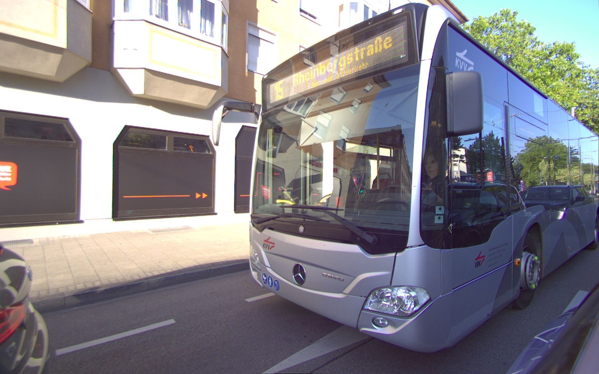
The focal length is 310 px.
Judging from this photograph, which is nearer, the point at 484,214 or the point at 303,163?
the point at 484,214

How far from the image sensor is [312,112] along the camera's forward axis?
3380 millimetres

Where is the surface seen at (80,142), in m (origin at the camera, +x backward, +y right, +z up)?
(-7.68, -5.34, 0.98)

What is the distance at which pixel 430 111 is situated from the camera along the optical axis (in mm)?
2314

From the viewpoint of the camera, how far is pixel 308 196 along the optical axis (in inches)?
187

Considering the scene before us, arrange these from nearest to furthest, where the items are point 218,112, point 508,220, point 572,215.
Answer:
point 508,220 < point 218,112 < point 572,215

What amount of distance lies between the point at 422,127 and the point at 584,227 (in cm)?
607

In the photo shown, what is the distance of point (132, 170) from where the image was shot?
8.46 meters

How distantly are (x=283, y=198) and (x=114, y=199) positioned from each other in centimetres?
601

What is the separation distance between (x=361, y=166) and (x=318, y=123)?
2.68 ft

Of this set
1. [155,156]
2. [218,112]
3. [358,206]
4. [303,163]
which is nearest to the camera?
[358,206]

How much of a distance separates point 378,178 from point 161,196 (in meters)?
6.39

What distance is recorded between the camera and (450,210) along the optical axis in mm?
3037

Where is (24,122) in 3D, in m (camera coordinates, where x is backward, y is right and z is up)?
(-7.40, -6.47, 1.40)

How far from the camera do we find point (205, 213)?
977 cm

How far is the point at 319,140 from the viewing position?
3.33m

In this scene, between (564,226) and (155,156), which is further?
(155,156)

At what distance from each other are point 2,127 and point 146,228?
3732mm

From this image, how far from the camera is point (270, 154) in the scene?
163 inches

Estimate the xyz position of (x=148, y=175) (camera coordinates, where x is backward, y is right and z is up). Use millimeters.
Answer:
(-8737, -4144, 210)

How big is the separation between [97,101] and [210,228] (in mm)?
4262

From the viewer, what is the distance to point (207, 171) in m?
9.92

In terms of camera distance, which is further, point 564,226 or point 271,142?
point 564,226
